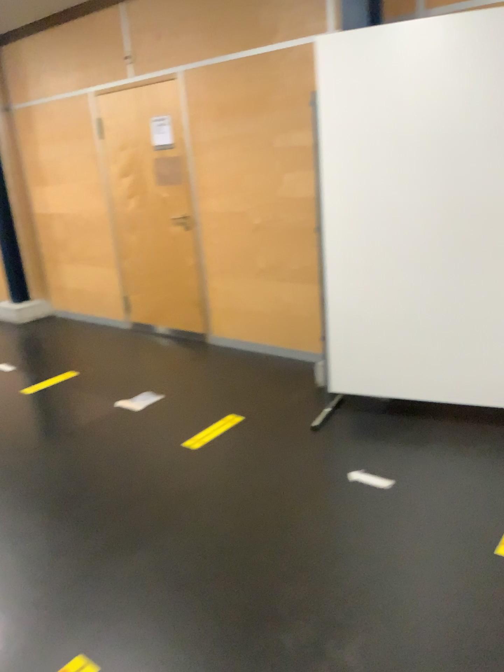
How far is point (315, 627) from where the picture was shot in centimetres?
177

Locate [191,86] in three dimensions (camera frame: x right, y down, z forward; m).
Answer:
(-0.43, -1.75, 4.05)

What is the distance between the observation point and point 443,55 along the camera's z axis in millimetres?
2445

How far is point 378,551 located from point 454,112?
1891mm

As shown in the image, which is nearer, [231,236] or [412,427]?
[412,427]

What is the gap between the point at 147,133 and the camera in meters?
4.24

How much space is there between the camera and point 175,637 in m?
1.77

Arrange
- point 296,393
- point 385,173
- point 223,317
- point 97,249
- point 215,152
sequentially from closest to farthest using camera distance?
point 385,173
point 296,393
point 215,152
point 223,317
point 97,249

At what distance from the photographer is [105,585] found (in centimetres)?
202

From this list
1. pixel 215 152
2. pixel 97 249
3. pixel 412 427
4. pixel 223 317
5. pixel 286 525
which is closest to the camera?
pixel 286 525

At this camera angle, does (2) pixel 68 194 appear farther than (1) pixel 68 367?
Yes

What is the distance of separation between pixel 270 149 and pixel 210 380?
1602mm

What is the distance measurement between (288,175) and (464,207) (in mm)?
1438

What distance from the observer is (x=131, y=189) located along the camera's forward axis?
4.55 m

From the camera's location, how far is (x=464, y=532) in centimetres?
213

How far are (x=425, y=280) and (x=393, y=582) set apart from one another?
145cm

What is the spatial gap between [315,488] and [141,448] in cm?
99

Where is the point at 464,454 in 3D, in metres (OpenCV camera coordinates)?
(1.02, 0.60, 2.67)

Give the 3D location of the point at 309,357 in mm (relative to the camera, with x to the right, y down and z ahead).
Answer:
(419, 202, 3988)

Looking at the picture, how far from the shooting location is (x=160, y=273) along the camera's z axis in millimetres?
4582

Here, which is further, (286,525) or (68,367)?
(68,367)

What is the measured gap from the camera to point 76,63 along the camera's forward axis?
4582 millimetres

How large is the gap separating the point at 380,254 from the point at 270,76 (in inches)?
59.9
